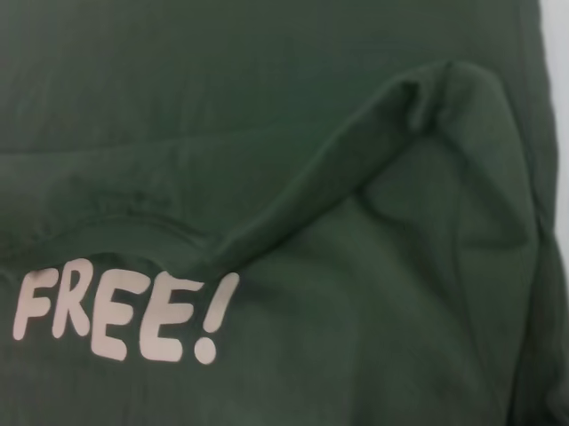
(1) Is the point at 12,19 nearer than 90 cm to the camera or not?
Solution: Yes.
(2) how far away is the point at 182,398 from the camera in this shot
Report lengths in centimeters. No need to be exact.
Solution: Somewhere near 29 cm.
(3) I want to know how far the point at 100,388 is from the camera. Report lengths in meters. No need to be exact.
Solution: Around 0.32 m.
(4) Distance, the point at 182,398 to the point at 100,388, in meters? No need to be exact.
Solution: Roughly 0.06 m.
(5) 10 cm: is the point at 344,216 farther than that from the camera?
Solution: Yes.
